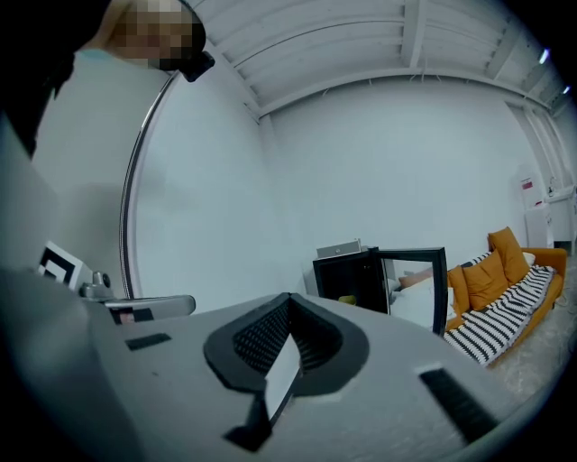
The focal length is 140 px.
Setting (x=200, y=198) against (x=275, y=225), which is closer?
(x=200, y=198)

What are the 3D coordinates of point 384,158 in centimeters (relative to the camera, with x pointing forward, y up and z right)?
(94.5, 60.7, 80.8)

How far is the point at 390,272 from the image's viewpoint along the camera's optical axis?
568 mm

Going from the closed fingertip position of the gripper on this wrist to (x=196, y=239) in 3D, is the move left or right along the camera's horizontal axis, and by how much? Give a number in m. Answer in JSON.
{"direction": "left", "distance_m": 0.377}

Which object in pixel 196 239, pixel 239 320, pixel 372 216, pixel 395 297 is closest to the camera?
pixel 239 320

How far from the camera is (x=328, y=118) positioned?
3.705ft

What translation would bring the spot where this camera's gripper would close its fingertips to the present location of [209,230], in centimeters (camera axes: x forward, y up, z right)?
(46.3, 4.8, -35.8)

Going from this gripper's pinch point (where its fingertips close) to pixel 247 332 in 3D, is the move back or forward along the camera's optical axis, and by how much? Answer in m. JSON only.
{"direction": "back", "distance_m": 0.048}

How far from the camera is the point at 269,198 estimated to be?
118.6cm

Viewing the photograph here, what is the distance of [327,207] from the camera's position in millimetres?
1100

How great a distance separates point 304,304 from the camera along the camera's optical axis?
0.09m

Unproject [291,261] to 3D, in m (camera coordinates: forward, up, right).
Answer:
(1.119, -0.265, 0.017)

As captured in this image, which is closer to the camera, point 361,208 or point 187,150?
point 187,150

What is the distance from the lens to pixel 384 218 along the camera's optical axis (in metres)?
0.94

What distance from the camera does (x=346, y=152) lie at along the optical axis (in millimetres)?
1064

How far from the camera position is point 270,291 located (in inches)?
33.84

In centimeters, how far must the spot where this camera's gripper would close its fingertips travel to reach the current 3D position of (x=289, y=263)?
104.0

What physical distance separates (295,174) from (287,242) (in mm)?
628

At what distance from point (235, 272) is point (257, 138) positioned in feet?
4.39

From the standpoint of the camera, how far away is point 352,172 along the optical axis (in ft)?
3.42

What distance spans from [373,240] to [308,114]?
1427mm

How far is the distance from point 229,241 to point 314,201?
30.14 inches

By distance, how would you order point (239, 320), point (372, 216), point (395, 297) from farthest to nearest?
1. point (372, 216)
2. point (395, 297)
3. point (239, 320)

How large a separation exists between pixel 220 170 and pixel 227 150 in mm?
208

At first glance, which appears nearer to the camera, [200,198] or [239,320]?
[239,320]

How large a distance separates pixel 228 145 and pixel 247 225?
58.3cm

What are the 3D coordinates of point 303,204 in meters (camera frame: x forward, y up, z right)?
(1.171, 0.219, 0.119)
